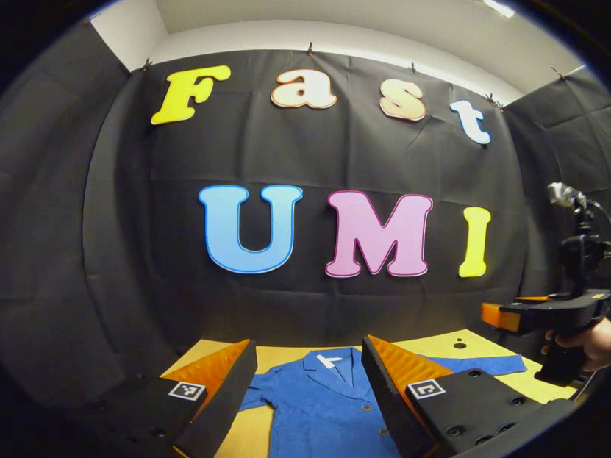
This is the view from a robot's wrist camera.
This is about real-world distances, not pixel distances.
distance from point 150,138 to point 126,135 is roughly 12.6 cm
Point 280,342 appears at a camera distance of 70.1 cm.
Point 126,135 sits 65.0 cm from the camera.
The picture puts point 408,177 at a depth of 68.0 cm.
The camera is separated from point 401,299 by 69.1 cm.
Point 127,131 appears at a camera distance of 65.1 cm.
